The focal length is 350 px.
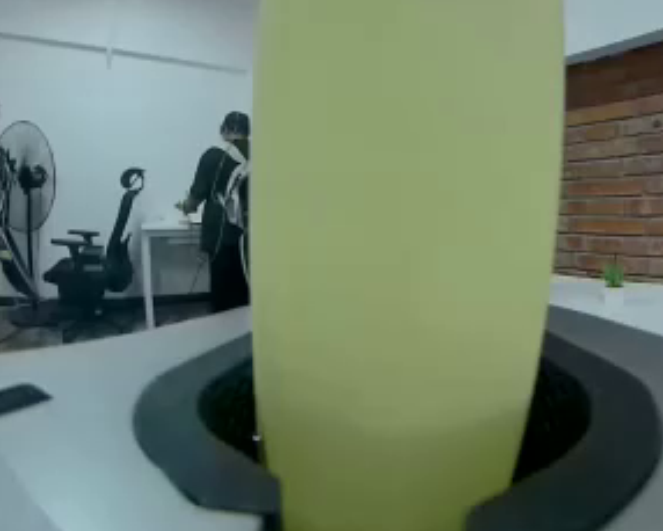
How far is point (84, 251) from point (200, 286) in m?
1.10

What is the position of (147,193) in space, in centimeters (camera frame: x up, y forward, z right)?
(52.0, 294.4, -159.5)

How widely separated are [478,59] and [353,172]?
1.21 inches

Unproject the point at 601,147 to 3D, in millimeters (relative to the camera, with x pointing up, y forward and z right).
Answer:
(291, 802, 788)

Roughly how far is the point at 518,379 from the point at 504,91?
0.194 ft

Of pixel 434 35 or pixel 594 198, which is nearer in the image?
pixel 434 35

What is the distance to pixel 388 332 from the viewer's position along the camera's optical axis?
6.9 cm

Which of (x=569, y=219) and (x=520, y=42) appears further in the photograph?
(x=569, y=219)

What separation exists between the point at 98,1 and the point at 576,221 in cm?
374.6

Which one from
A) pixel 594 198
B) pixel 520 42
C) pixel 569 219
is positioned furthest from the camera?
pixel 569 219

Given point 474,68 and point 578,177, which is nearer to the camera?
point 474,68

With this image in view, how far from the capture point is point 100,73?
2.50 meters

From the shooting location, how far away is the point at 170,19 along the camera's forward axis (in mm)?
2598

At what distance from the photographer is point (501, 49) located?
1.93 inches

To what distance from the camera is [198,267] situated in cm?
328.9

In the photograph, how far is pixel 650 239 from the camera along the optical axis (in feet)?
2.45

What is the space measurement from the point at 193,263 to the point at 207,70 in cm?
174.7

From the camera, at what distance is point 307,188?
6.2 cm

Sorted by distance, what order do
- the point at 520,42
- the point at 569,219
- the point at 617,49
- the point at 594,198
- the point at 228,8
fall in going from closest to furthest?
the point at 520,42 < the point at 617,49 < the point at 594,198 < the point at 569,219 < the point at 228,8

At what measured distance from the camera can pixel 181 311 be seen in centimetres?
314.1

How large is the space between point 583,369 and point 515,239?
34 millimetres

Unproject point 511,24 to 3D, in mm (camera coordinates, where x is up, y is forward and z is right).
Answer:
(42, 47, 32)

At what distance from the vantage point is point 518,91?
0.05m
